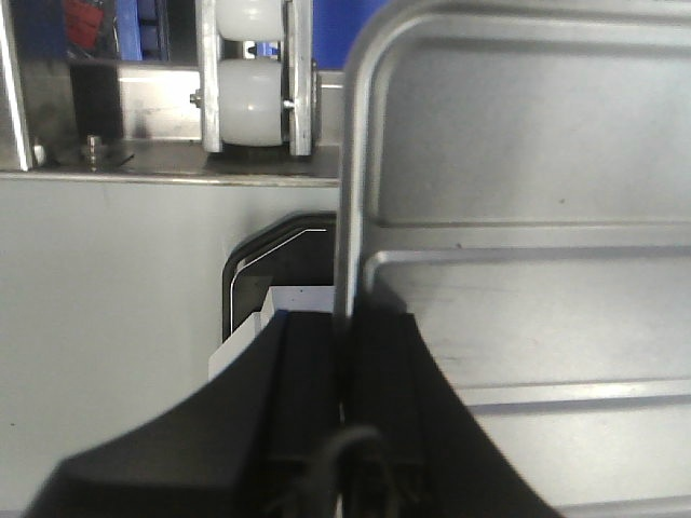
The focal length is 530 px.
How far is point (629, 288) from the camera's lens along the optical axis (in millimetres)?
131

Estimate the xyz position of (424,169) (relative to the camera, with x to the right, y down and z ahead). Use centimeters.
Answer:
(2.0, -1.4, 11.5)

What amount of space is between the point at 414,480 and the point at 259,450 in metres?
0.020

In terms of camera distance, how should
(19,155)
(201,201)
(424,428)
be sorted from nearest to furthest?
(424,428)
(19,155)
(201,201)

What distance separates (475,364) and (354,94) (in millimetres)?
72

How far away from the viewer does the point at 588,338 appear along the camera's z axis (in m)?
0.135

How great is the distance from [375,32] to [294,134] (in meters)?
0.117

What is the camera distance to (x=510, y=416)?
14.3 centimetres

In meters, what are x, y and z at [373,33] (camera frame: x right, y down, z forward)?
(0.008, -0.038, 0.103)

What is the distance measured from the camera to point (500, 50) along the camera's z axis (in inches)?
4.25

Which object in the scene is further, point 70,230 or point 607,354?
point 70,230

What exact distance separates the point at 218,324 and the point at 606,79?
3.133 feet

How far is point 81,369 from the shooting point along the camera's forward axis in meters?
0.875

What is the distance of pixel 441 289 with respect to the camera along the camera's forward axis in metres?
0.123

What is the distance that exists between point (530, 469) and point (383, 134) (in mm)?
109

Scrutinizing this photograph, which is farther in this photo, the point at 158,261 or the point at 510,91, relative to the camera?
the point at 158,261

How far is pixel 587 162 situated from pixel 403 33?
5.1 centimetres

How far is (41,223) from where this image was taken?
94.0cm

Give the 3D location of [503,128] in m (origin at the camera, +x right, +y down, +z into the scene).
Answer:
(0.037, -0.023, 0.116)

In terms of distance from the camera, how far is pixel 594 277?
0.418 feet

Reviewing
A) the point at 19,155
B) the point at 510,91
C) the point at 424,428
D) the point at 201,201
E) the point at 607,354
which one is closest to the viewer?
the point at 424,428

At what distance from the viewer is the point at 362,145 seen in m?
0.110

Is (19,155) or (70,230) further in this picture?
(70,230)
